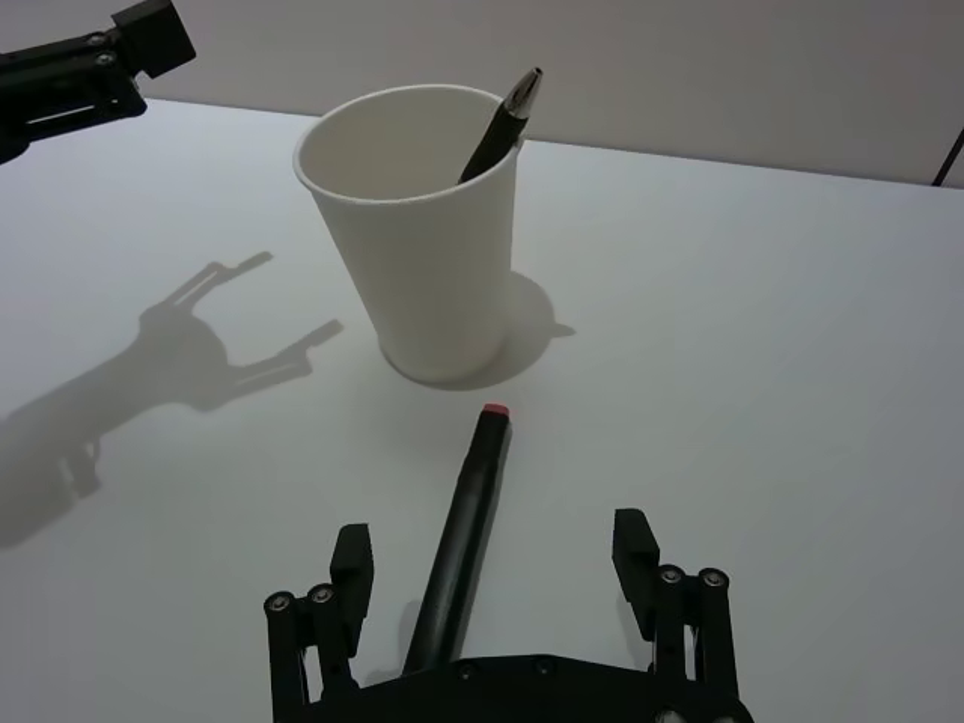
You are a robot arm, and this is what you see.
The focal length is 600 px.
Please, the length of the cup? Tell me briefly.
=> The real-world length of the cup comes to approximately 12.6 centimeters.
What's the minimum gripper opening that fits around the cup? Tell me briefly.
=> A grasp on the cup requires a jaw opening of about 7.5 centimeters.
